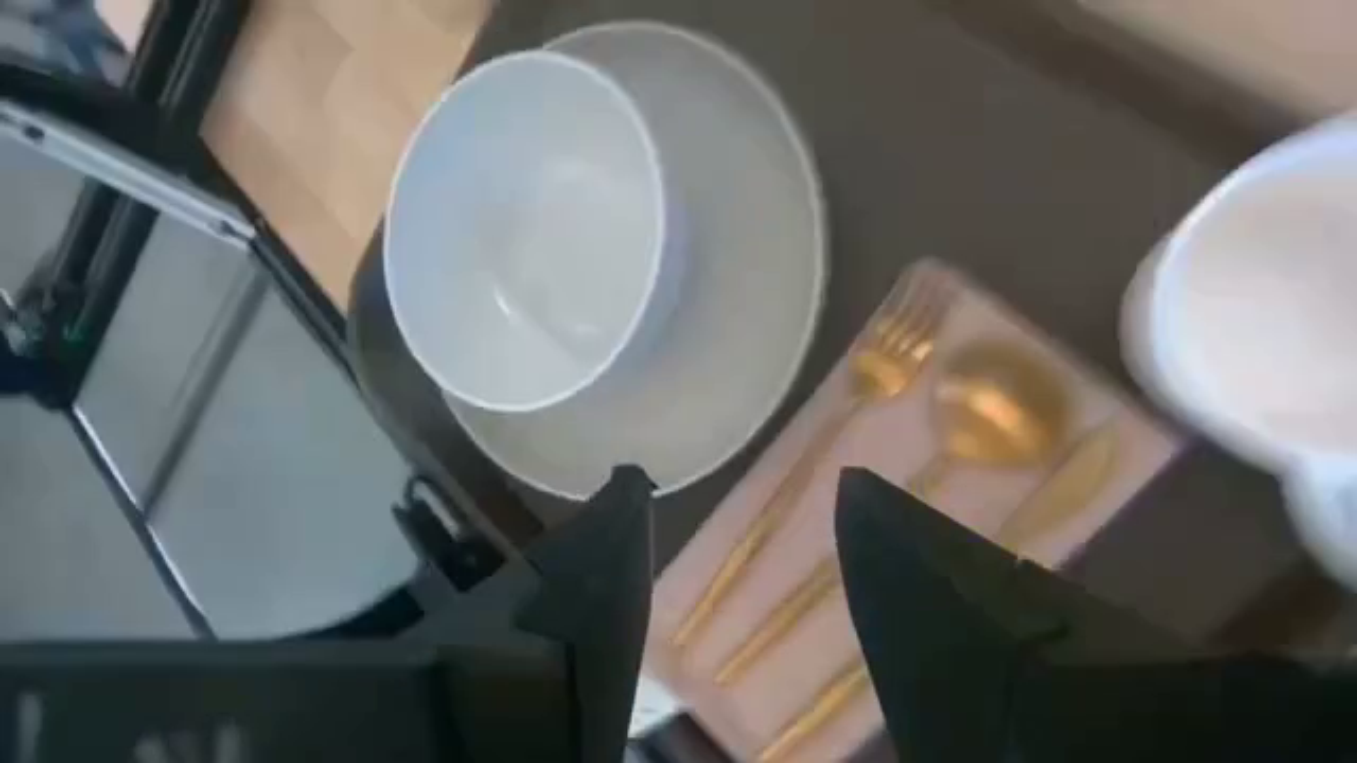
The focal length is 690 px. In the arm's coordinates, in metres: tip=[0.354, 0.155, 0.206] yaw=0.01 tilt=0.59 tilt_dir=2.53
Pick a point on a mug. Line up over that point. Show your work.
Mug: at (1273, 299)
Where the gripper would land: (932, 417)
Error right in the picture ≈ 0.096 m
Error up in the picture ≈ 0.041 m
Picture right, in the arm's axes = (cos(yaw), sin(yaw)) = (cos(0.01), sin(0.01)) = (1.000, 0.010)
Picture up, in the arm's axes = (-sin(yaw), cos(yaw)) = (-0.010, 1.000)
Move = error right × picture right + error up × picture up = 0.096 × (1.000, 0.010) + 0.041 × (-0.010, 1.000) = (0.096, 0.042) m
Target = tip + move = (0.354, 0.155) + (0.096, 0.042) = (0.450, 0.197) m
Length of the move = √(0.096² + 0.042²) = 0.105 m
Lined up to begin with (within 0.02 m)? 0.105 ≥ 0.02, so no
